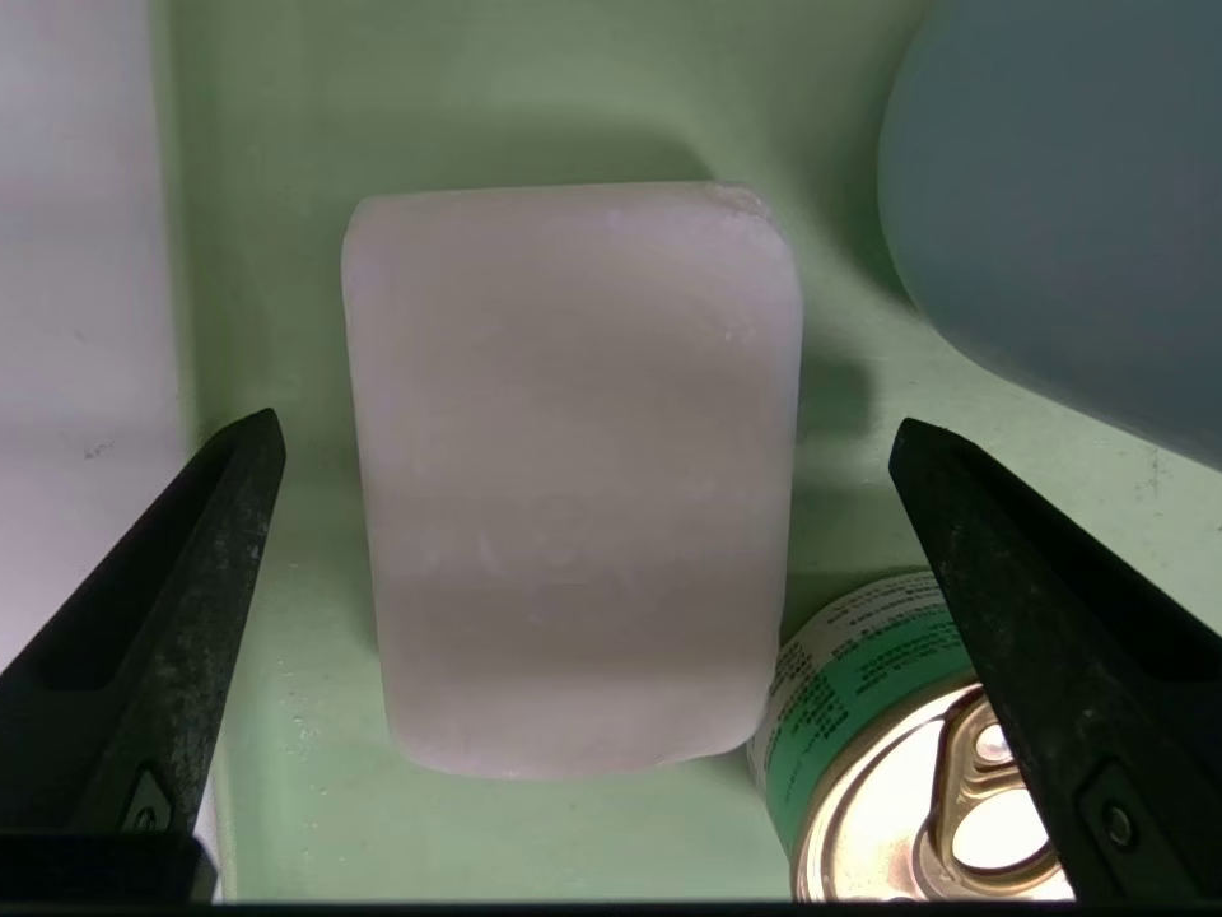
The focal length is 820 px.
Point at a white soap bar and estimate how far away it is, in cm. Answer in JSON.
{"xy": [575, 313], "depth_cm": 10.3}
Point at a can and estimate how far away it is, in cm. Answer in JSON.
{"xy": [886, 774], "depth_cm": 11.4}
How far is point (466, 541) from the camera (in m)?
0.11
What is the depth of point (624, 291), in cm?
10.2
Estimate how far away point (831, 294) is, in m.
0.13
